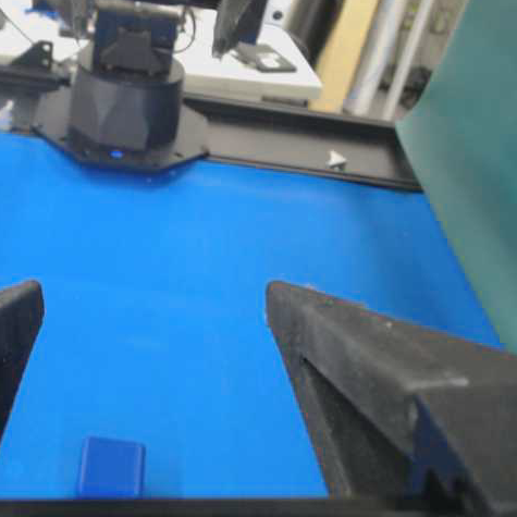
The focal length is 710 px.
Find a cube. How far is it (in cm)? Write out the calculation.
Position in the image: (112, 466)
Edges: (79, 466), (143, 471)
Size in pixels = √((143 − 79)² + (471 − 466)²) = 64 px
Actual size ≈ 3.8 cm
Distance = focal length × actual size / size in pixels = 710 × 3.8 / 64 = 42.2 cm
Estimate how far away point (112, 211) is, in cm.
68.7
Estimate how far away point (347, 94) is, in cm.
227.7
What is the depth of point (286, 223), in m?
0.724
